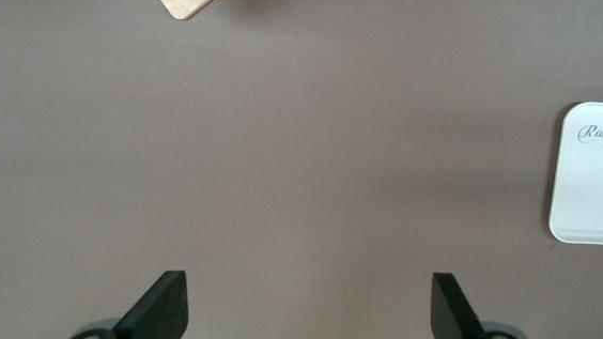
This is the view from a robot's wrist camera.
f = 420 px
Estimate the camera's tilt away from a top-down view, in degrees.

~16°

